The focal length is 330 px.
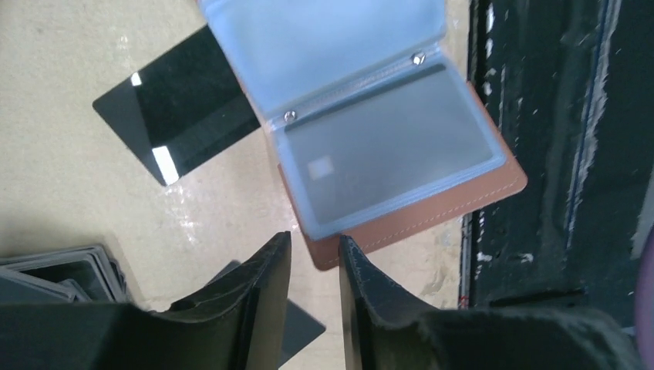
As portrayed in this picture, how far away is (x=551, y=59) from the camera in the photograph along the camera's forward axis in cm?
17.6

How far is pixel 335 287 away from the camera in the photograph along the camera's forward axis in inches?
8.71

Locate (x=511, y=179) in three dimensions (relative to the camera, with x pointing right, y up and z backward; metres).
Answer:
(0.074, 0.004, -0.136)

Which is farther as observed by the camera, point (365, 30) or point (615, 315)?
point (615, 315)

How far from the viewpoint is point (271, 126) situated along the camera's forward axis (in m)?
0.162

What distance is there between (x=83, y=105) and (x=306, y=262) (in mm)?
147

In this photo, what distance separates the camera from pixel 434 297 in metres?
0.235

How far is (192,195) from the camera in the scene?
18.6 centimetres

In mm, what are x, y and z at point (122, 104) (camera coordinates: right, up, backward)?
(-105, 42, -164)

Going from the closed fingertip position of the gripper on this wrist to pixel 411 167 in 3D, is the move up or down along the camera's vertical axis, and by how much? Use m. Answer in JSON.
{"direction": "up", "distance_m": 0.033}

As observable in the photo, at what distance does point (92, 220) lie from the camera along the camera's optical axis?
18.5 centimetres

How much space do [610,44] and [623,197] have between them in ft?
0.325

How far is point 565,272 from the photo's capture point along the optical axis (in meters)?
0.231

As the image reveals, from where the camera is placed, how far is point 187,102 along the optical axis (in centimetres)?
16.7

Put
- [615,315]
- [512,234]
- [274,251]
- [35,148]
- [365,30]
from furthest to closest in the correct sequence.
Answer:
[615,315]
[512,234]
[35,148]
[365,30]
[274,251]

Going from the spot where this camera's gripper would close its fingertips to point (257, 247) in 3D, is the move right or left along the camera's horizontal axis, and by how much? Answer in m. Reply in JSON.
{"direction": "left", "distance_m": 0.038}

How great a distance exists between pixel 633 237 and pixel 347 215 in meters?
0.216

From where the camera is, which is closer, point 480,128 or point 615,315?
point 480,128

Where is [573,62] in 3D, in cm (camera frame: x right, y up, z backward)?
(13.0, 6.8, -17.7)

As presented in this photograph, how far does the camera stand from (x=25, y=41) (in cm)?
15.0

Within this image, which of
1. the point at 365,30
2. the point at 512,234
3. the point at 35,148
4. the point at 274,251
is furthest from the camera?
the point at 512,234

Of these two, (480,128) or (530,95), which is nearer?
(480,128)

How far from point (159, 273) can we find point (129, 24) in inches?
5.45

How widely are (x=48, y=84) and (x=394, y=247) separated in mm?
206

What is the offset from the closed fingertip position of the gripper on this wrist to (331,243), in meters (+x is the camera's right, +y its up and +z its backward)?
(0.008, 0.000, 0.005)

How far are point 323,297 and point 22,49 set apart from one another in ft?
0.678

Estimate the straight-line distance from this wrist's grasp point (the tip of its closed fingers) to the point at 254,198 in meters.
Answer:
0.059
